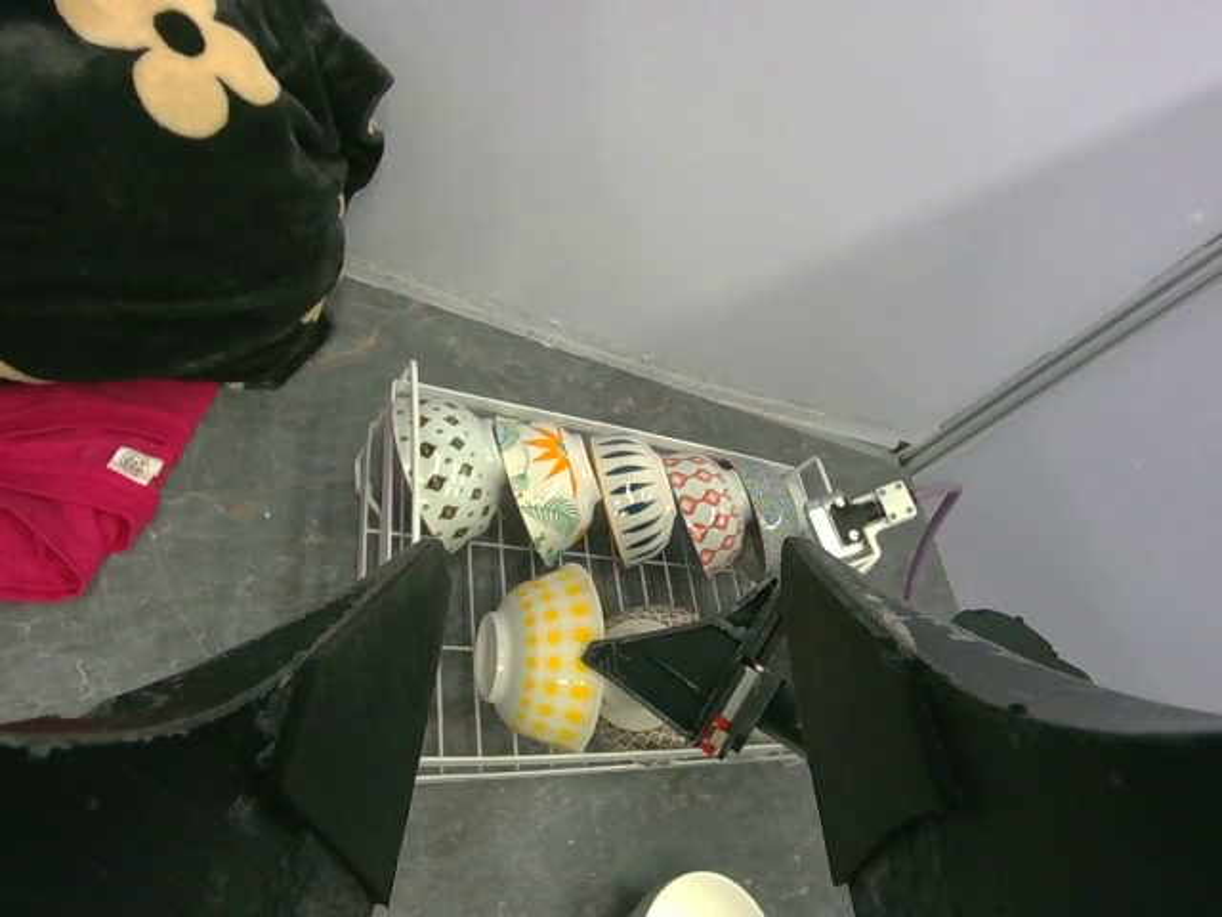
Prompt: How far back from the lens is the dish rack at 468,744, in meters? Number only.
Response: 0.530

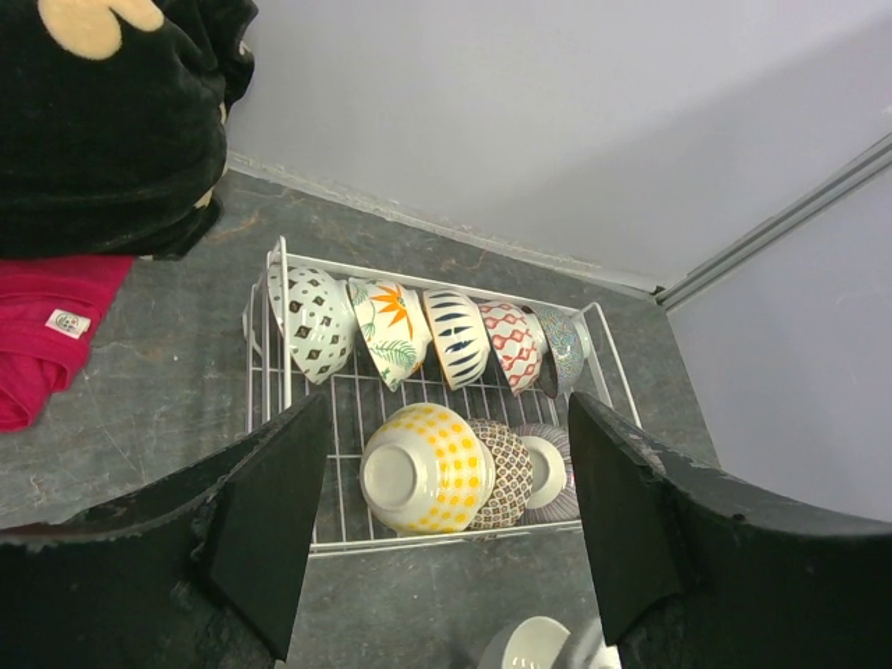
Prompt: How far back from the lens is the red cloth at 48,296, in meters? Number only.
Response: 0.460

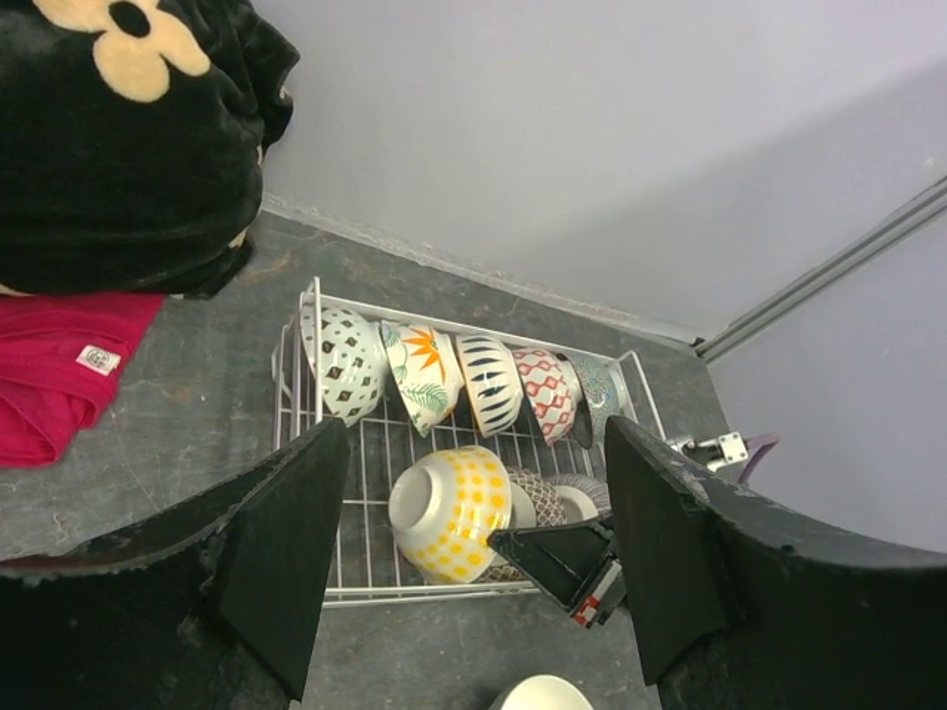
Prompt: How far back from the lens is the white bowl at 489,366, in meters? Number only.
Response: 0.563

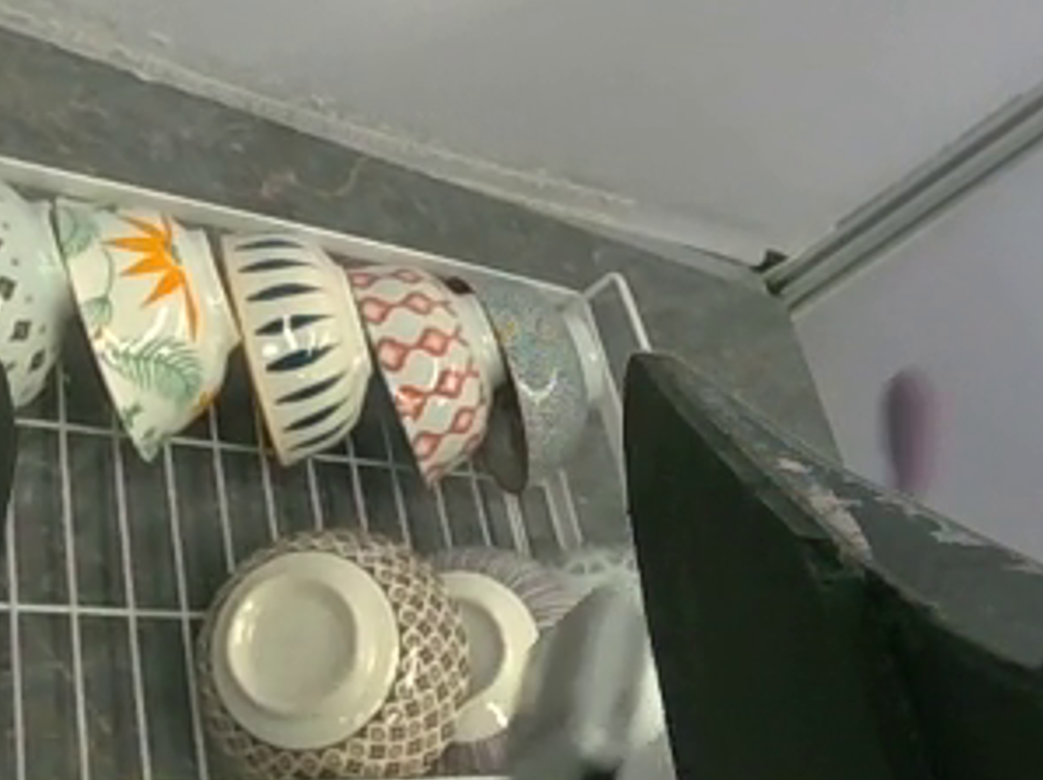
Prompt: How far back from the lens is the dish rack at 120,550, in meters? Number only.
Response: 0.633

